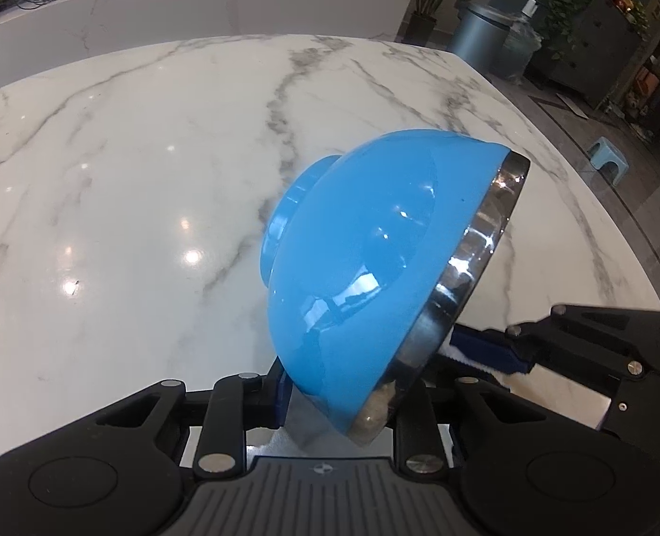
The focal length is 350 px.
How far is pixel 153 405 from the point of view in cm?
7.8

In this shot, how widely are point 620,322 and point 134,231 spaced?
0.266 metres

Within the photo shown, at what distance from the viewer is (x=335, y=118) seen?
11.66 inches

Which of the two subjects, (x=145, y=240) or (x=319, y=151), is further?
(x=319, y=151)

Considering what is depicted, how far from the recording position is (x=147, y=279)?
175mm

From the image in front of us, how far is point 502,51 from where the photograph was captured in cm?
152.7

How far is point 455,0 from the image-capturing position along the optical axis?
1.475 metres

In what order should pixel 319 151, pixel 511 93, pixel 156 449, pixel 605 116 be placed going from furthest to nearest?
pixel 605 116 > pixel 511 93 > pixel 319 151 > pixel 156 449

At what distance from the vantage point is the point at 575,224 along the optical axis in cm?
32.1

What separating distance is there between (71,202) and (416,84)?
0.388 meters

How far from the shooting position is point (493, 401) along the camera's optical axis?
0.079 meters

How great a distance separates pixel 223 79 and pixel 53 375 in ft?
0.949

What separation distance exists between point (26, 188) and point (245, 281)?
18.5 centimetres

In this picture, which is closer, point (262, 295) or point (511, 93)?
point (262, 295)

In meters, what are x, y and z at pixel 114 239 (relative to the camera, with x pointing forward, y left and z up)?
(0.182, 0.128, 0.018)

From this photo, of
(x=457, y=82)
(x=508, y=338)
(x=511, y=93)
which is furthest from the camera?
(x=511, y=93)

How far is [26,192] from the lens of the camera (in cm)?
18.0

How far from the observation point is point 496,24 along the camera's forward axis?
4.025 ft

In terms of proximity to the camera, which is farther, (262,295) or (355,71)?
(355,71)

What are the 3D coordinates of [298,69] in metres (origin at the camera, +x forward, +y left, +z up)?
(0.335, 0.032, 0.212)

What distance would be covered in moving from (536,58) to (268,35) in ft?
7.667

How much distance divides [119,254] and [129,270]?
1.4cm

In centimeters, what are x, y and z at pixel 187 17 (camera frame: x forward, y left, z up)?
(94.1, 49.4, 88.7)
